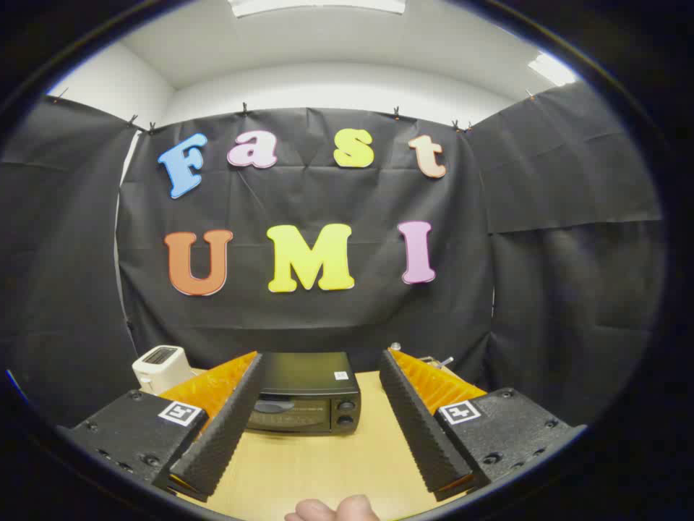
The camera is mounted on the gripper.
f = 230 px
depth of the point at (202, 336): 0.77 m
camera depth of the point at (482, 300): 1.02 m
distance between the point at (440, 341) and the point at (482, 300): 0.32 m
